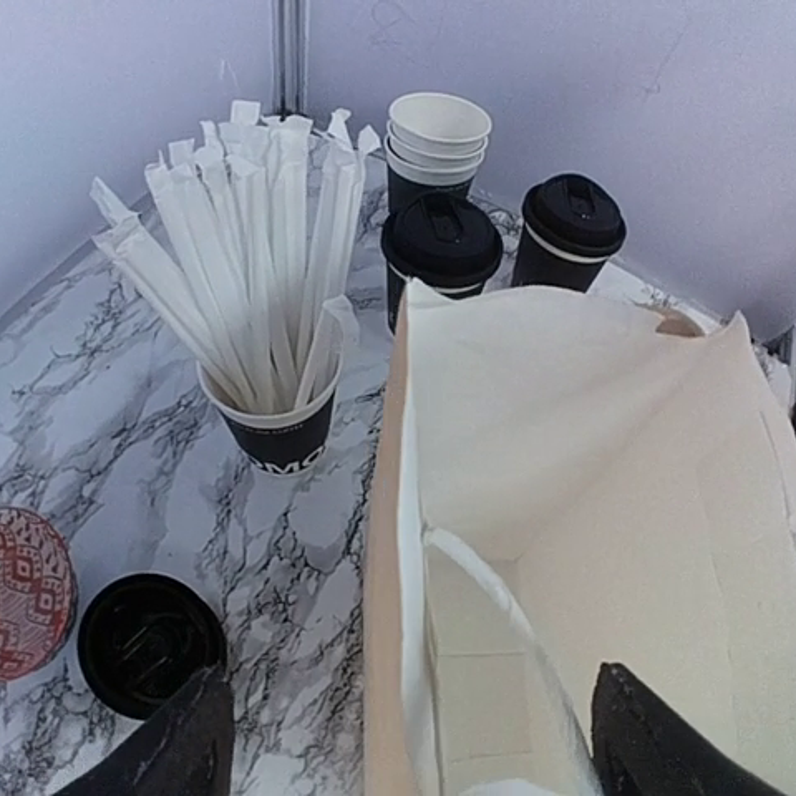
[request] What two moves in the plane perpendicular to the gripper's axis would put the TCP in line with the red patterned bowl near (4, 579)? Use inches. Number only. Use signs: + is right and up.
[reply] -11.4, -6.1
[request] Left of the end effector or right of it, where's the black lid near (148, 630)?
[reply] left
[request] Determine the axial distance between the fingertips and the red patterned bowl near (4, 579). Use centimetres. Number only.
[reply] 17.5
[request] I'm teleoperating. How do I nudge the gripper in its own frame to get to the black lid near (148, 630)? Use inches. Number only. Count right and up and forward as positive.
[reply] -6.4, -6.5, 6.2
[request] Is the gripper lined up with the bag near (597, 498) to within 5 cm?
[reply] No.
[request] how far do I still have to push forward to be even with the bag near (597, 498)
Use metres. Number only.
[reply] 0.153
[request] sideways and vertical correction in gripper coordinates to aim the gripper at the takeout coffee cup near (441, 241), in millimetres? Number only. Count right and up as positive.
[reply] 22, 36
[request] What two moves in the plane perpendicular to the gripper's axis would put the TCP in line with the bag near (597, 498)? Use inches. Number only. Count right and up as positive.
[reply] 3.5, -2.3
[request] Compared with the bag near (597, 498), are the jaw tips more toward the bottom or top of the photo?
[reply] Bottom.
